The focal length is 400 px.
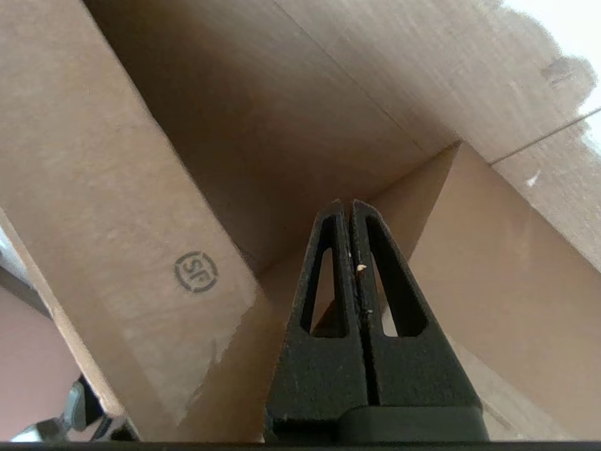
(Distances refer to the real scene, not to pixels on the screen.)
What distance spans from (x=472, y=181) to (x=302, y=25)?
90 mm

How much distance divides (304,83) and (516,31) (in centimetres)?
8.7

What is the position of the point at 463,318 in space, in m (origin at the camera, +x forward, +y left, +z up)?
(0.117, -0.048, -0.027)

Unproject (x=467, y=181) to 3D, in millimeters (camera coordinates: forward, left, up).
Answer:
(150, -63, 17)

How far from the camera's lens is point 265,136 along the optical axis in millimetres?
221

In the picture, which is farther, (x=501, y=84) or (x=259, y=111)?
(x=259, y=111)

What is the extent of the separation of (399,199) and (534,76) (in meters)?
0.065

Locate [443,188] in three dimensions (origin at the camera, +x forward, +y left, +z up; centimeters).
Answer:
(14.0, -5.0, 1.3)

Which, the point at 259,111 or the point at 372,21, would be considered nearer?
the point at 372,21

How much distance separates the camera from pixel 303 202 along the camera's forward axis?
0.807 feet

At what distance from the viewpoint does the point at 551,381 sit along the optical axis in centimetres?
12.6

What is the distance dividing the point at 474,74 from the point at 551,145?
0.039 m

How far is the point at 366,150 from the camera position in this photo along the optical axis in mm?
191

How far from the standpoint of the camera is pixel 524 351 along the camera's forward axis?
0.124 meters

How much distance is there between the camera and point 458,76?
0.470 ft

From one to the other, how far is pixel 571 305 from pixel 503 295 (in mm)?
42

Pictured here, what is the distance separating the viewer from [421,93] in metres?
0.155

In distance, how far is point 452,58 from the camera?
13.9 centimetres

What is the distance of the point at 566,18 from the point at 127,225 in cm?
13.8

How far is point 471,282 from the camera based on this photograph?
126 millimetres

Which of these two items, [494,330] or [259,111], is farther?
[259,111]
